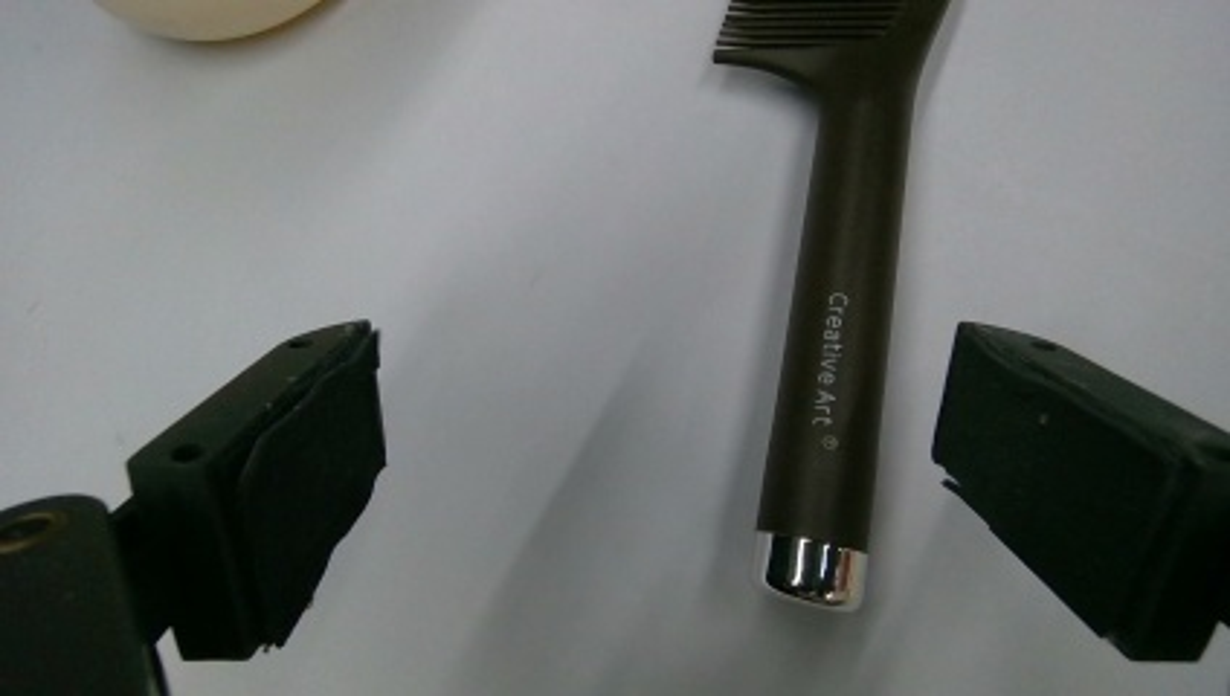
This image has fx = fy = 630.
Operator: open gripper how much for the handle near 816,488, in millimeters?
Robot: 18 mm
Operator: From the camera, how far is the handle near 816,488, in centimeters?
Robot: 10.8 cm
